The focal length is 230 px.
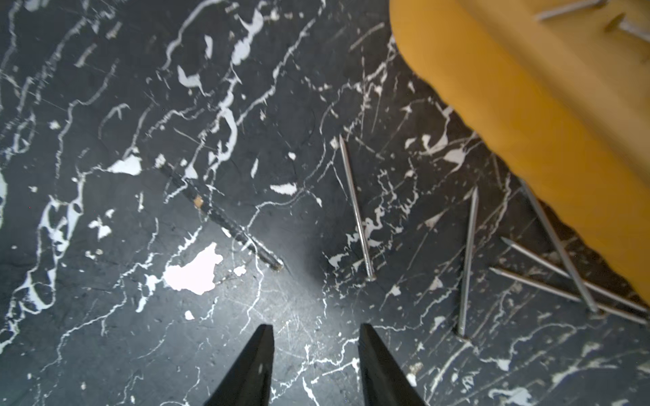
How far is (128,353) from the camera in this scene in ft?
0.490

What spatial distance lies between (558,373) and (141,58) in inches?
11.30

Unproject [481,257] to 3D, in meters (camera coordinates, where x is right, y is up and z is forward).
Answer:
(0.089, -0.026, 0.121)

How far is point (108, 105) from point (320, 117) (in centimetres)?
13.3

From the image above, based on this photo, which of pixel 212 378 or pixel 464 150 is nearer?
pixel 464 150

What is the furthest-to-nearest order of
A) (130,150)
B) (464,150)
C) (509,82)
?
(130,150) > (464,150) > (509,82)

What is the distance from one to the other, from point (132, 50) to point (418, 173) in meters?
0.181

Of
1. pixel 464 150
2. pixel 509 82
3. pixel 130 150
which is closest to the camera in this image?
pixel 509 82

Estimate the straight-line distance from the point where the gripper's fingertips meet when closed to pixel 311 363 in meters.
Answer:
0.055

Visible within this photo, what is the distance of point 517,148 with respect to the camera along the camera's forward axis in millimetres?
95

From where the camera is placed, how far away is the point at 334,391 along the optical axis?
0.135 meters

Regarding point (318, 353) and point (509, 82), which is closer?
point (509, 82)

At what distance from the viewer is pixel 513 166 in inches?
4.18

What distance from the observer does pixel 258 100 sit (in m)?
0.130

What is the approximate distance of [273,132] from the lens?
13.1cm

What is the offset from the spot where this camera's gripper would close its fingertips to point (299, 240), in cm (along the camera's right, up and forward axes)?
(-1.0, 3.1, 3.7)

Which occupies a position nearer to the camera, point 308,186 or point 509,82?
point 509,82

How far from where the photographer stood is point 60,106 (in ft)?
0.477

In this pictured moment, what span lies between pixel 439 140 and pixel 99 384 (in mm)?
258

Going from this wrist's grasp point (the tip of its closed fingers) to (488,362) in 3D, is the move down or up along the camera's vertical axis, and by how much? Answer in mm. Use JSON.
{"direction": "down", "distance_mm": 29}

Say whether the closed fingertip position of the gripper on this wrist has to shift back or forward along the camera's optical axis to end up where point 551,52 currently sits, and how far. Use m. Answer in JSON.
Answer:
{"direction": "back", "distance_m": 0.042}

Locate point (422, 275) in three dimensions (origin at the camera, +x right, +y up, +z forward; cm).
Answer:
(5.9, -3.6, 12.5)

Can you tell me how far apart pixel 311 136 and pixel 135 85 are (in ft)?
0.368

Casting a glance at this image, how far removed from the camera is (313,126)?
5.03 inches

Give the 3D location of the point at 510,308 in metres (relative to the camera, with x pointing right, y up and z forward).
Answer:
(0.104, -0.051, 0.121)

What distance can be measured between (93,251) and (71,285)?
0.095 feet

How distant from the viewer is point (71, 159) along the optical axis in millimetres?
146
